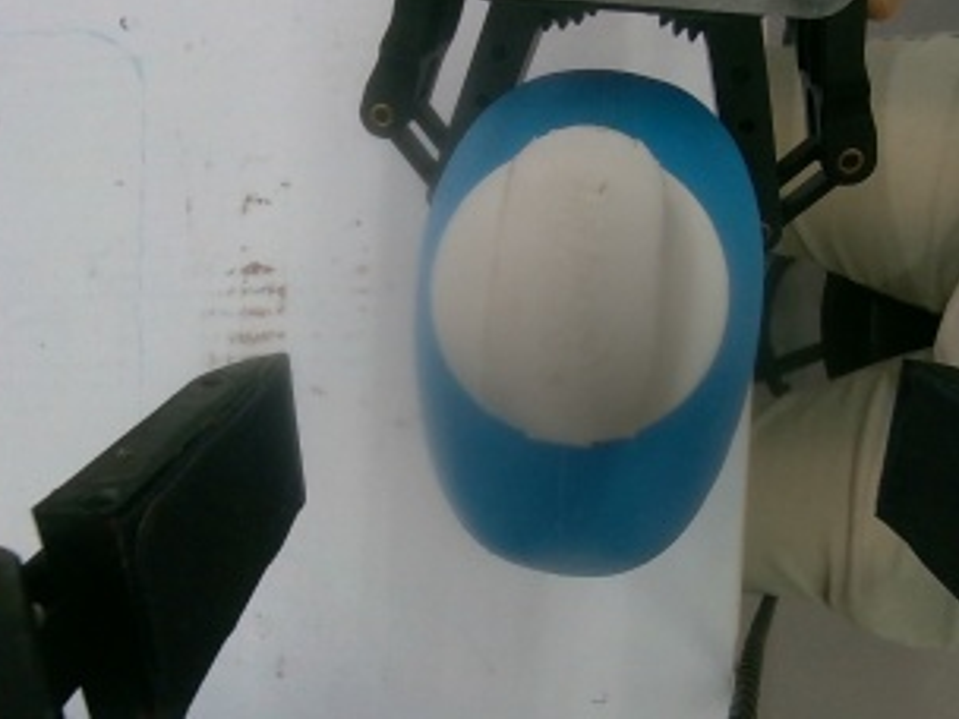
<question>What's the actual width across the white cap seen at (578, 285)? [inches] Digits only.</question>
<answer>1.4</answer>
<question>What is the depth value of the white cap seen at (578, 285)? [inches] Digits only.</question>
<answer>3.0</answer>
